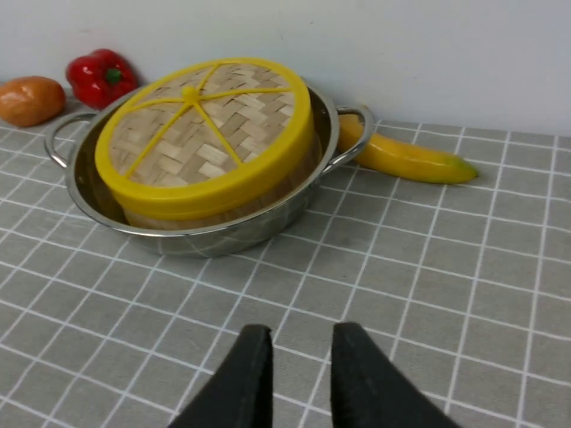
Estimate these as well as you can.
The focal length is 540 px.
[request] Please identify which of the point at (x=289, y=384) and the lid at (x=204, y=137) is nearest the camera.
[reply] the point at (x=289, y=384)
[request] How far does the pot at (x=222, y=238) lie from the point of view of this shot in centimetres?
[reply] It's about 49.2 cm away.
[request] Work out how far the point at (x=135, y=332) is from the camera's viewpoint. [centimetres]
[reply] About 49.1 cm.
